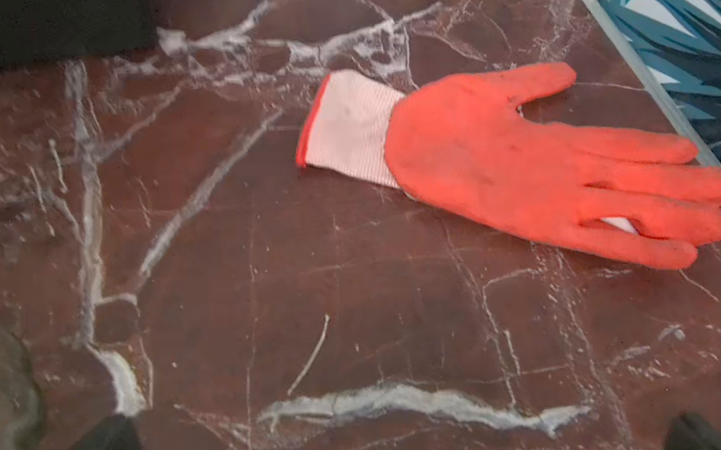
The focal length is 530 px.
From the red glove near (524, 162), how far is pixel (332, 406)? Give it in cm. Answer: 15.0
How much distance separates the camera from pixel (670, 364)? Give it in cm. Answer: 23.5
Range to pixel (661, 293)? Give it in cm. Answer: 25.3
Depth check: which is nearer the camera, the red glove near (524, 162) or pixel (181, 51)? Answer: red glove near (524, 162)
Identify whichever of pixel (373, 188) and pixel (332, 406) lies farther from the camera. Answer: pixel (373, 188)
Estimate how far from the lens pixel (348, 242) is. Give it in cm. Answer: 26.6
distance camera pixel (282, 209)
Give it in cm. Answer: 27.7
